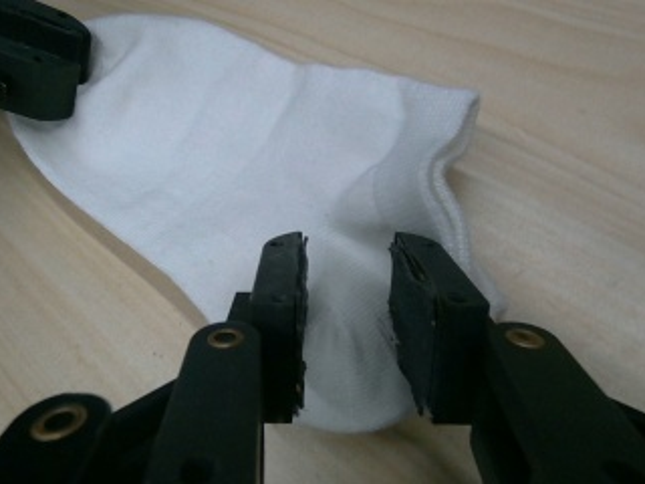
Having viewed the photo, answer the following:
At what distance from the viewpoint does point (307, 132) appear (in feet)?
0.404

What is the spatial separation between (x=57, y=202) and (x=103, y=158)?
0.079ft

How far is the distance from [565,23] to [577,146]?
0.149 ft

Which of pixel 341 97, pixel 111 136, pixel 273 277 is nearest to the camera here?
pixel 273 277

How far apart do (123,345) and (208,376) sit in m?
0.079

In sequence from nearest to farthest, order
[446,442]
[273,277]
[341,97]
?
1. [273,277]
2. [446,442]
3. [341,97]

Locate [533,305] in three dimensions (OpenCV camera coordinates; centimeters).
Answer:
(5.2, 1.6, 10.9)

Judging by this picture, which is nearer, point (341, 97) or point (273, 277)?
point (273, 277)

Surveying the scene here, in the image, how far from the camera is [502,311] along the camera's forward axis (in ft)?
0.351

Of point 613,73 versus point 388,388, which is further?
point 613,73

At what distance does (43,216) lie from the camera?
0.503ft

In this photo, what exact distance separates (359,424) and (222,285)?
0.045 meters

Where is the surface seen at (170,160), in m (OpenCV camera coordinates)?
(-0.049, -0.026, 0.139)

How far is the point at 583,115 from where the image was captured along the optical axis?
0.411ft

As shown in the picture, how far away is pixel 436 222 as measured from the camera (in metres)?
0.094

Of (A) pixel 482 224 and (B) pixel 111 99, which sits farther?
(B) pixel 111 99

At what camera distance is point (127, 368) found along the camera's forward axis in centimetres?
12.3

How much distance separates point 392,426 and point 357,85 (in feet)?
0.286

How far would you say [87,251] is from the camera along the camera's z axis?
0.142 meters

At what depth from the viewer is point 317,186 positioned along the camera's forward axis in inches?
4.42

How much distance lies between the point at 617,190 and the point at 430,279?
0.239ft

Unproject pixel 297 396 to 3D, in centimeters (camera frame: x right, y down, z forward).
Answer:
(-0.4, 2.6, 7.3)

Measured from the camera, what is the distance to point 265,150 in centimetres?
12.8
